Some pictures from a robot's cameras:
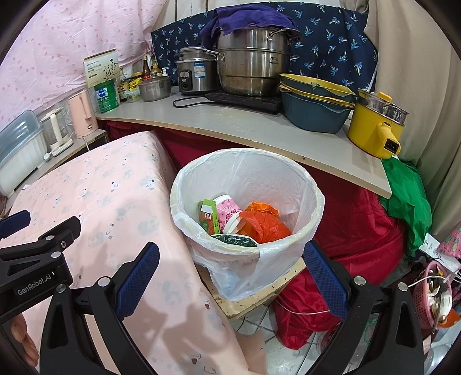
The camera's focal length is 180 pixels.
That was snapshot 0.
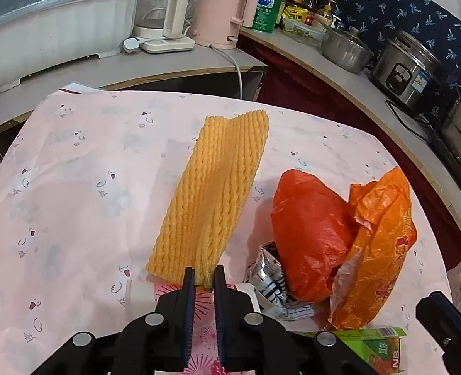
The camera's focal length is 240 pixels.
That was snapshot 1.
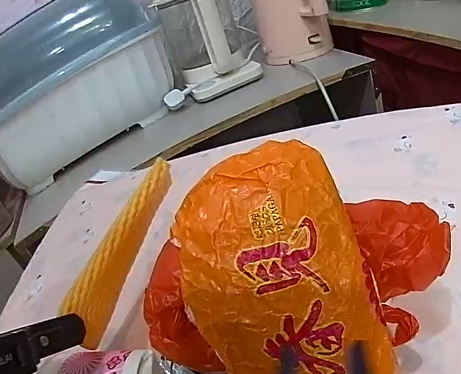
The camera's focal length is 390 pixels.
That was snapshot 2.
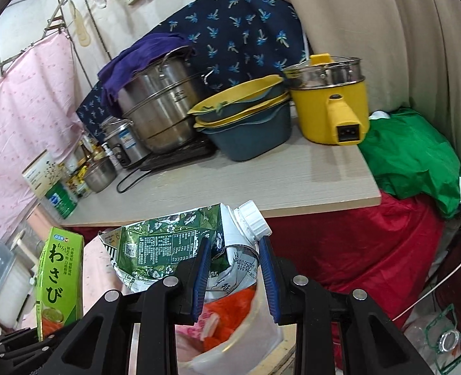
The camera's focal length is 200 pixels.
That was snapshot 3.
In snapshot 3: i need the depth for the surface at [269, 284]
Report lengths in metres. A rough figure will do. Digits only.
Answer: 0.08
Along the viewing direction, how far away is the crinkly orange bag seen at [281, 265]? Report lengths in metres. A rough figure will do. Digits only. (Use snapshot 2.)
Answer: 0.13
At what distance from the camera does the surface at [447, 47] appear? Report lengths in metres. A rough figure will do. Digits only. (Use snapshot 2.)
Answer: 0.52
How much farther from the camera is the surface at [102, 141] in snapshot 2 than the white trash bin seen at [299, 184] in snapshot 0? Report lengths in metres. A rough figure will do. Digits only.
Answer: 0.39
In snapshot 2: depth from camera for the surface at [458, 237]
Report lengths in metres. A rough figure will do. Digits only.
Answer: 0.24
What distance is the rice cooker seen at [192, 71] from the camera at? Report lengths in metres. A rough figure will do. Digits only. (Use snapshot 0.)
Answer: 0.66
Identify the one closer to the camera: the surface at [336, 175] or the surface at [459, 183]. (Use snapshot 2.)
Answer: surface at [459, 183]
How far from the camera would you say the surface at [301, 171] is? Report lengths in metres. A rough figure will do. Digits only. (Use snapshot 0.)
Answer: 0.32
